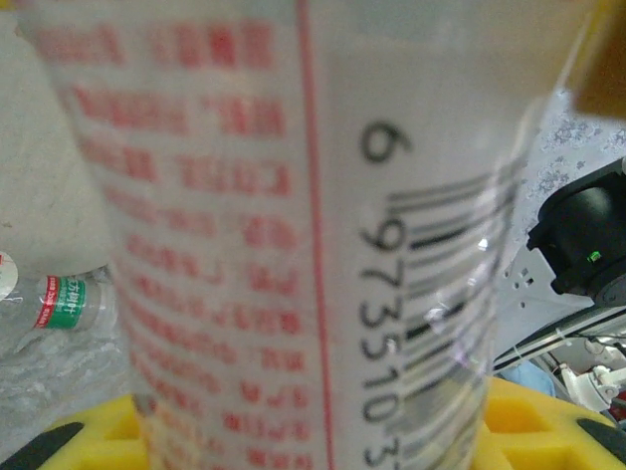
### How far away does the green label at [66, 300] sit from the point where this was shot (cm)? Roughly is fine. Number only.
30

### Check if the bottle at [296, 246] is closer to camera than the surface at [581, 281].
yes

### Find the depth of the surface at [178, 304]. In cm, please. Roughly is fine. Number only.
5

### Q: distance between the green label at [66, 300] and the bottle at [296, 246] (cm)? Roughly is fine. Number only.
32

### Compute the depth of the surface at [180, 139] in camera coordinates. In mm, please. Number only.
45

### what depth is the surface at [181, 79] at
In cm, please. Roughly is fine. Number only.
4

